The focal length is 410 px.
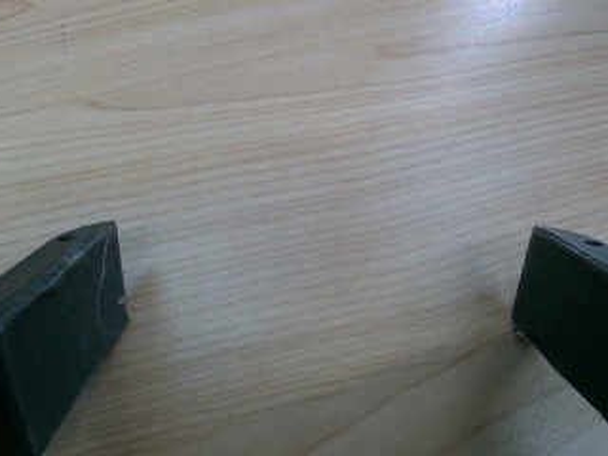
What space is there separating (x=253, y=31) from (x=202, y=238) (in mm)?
75

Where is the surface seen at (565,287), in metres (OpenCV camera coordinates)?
(0.044, 0.010, 0.071)

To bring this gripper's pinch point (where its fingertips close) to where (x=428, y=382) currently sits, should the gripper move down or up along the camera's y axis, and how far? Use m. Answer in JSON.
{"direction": "down", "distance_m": 0.027}

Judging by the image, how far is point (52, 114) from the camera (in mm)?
120

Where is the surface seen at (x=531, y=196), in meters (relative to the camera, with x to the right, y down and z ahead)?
(0.061, -0.008, 0.114)

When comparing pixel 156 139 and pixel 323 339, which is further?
pixel 156 139

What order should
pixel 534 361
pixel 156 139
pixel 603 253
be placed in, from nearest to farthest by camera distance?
pixel 603 253, pixel 534 361, pixel 156 139

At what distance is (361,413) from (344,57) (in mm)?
104

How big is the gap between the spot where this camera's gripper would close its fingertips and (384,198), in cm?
2.4

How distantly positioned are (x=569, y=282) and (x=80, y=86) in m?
0.136

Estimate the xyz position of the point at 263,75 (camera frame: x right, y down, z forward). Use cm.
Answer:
(-1.3, -4.8, 12.9)

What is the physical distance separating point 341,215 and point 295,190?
0.014 m

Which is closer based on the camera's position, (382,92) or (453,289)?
(453,289)

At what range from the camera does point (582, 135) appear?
12.3 centimetres

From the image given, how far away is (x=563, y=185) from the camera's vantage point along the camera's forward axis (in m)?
0.116

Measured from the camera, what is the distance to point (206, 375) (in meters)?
0.092

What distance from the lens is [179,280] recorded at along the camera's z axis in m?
0.101

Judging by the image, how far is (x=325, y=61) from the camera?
0.132 metres

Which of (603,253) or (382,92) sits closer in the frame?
(603,253)

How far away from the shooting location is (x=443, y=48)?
13.6cm

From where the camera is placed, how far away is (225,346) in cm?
9.5

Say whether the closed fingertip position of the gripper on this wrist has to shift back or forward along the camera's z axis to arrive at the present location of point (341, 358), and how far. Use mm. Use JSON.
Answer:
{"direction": "back", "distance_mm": 19}

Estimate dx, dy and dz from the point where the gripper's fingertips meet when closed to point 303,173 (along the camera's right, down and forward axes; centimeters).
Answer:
(-0.4, -2.2, 0.0)

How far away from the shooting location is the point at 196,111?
0.400ft

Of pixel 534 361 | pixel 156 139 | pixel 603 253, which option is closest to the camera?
pixel 603 253

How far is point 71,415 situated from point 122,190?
5.6 centimetres
